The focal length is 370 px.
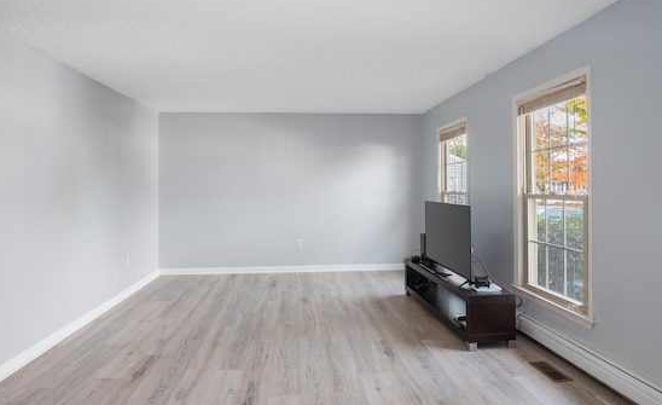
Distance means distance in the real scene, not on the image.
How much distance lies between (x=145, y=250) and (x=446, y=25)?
176 inches

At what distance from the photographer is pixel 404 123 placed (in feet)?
18.9

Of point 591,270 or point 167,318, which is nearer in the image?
point 591,270

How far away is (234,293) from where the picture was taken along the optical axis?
447 cm

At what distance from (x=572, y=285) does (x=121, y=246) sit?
14.5 ft

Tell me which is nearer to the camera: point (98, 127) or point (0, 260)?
point (0, 260)

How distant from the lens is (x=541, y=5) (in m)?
2.31

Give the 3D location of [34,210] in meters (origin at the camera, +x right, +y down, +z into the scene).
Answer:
(-2.27, 0.07, 2.80)

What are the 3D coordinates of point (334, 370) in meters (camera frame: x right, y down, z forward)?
(0.02, 1.15, 2.52)

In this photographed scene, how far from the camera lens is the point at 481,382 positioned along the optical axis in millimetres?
2379

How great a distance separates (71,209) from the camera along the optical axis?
129 inches

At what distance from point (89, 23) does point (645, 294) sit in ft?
12.4

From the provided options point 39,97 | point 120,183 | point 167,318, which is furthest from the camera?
point 120,183

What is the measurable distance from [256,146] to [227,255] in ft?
5.50

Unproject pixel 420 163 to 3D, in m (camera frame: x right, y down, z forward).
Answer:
(1.39, -0.59, 5.78)

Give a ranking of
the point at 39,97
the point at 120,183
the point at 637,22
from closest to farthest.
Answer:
the point at 637,22
the point at 39,97
the point at 120,183

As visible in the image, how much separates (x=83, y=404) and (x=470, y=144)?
400 cm

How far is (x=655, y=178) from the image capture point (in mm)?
2041

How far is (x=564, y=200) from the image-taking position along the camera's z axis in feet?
9.07

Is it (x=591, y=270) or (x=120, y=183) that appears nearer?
(x=591, y=270)

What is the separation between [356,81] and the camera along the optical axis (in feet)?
12.9

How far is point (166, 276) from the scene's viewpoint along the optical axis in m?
5.35

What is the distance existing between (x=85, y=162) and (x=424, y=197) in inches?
172
